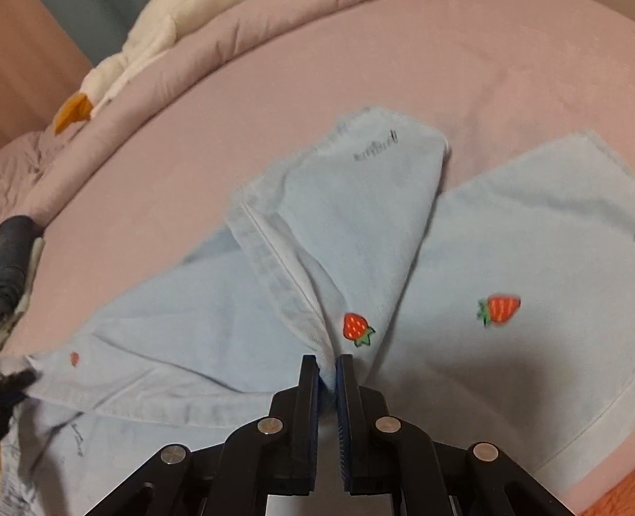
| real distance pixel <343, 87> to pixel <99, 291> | 34 cm. |
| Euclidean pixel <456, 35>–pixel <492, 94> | 15 cm. |
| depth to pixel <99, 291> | 30 cm. |
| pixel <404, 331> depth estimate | 14 cm. |
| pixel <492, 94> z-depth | 21 cm. |
